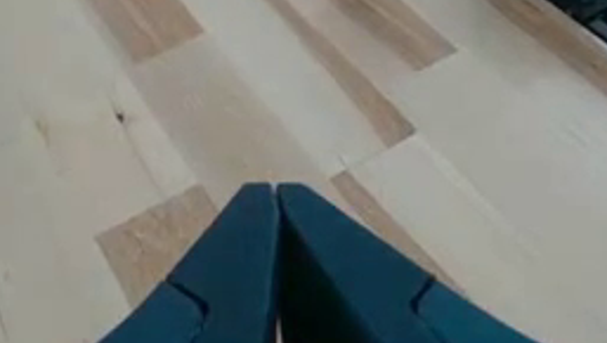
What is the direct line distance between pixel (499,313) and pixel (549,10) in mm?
159 mm.

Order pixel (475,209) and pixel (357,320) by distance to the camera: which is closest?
Pixel (357,320).

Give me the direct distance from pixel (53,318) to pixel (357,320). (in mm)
234 mm.

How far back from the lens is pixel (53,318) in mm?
279 mm.

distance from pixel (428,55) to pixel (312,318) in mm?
283 mm.

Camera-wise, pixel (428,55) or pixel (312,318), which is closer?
Pixel (312,318).

